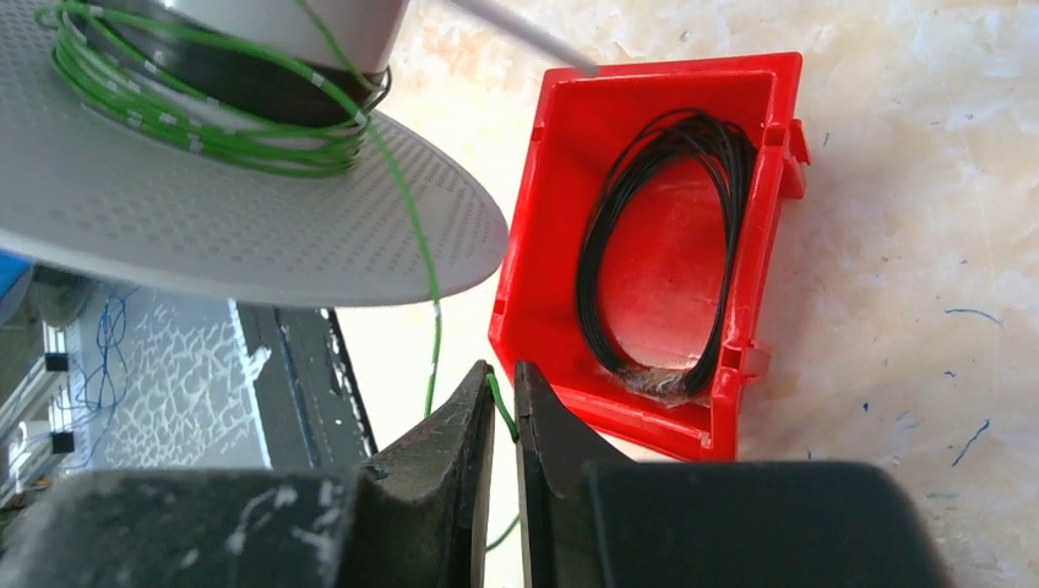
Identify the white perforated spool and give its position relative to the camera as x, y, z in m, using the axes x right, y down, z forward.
(-0.077, -0.017, 0.103)
